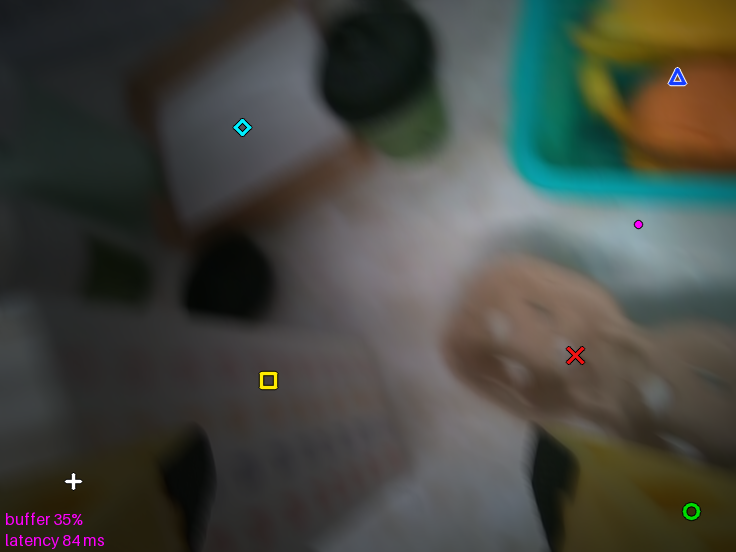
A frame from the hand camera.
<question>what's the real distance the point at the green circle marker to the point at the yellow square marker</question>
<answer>0.192 m</answer>
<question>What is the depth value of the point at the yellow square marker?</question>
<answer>0.232 m</answer>
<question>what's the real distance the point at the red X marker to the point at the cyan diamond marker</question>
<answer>0.367 m</answer>
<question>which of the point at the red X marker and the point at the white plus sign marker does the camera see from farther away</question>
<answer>the point at the red X marker</answer>
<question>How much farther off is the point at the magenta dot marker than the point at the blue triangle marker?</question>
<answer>0.068 m</answer>
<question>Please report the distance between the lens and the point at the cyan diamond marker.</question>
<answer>0.451 m</answer>
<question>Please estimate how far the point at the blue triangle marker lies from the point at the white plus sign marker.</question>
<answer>0.323 m</answer>
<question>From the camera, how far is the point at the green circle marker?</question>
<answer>0.068 m</answer>
